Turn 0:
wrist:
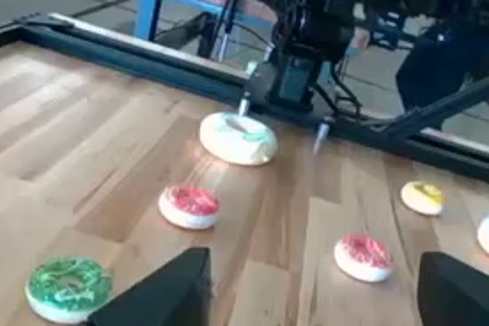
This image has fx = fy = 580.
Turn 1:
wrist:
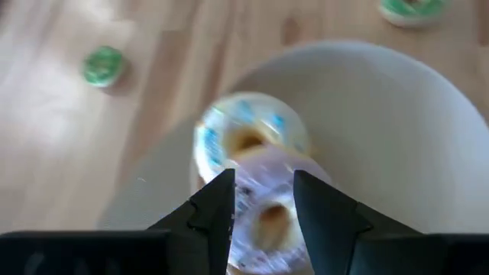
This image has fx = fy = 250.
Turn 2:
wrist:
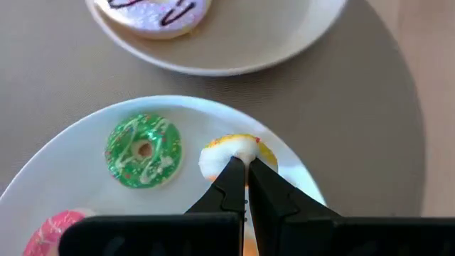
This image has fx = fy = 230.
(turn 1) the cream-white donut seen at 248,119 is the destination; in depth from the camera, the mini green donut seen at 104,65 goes closer
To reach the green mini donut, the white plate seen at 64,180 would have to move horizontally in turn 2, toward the right.
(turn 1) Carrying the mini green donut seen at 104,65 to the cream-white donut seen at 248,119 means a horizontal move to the right in the frame.
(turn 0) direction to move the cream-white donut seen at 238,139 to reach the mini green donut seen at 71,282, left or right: left
